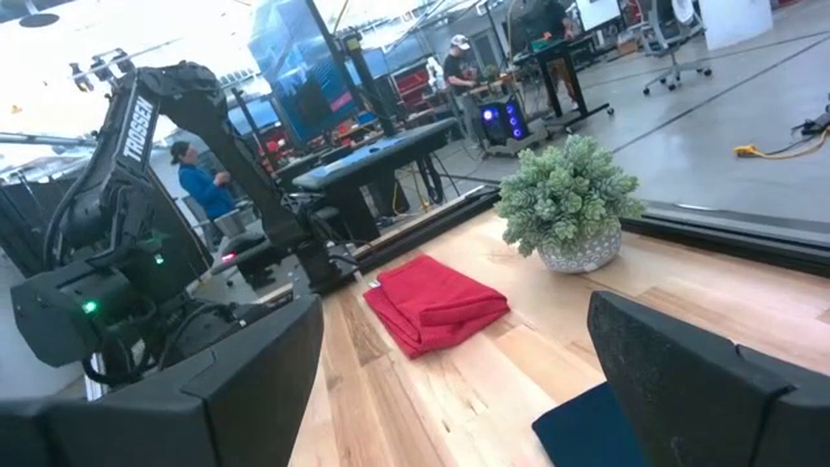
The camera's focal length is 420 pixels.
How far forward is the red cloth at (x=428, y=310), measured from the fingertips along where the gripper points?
31.4 cm
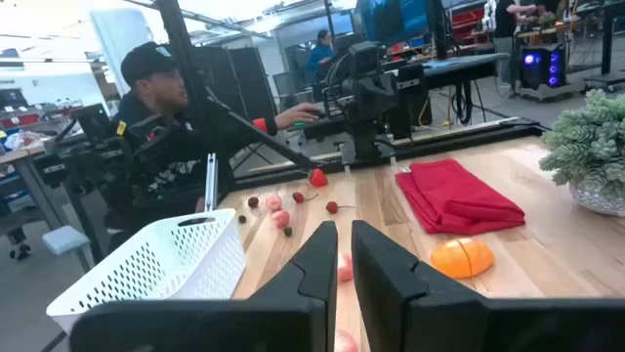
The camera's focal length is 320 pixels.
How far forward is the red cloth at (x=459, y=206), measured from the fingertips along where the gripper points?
29.1 cm
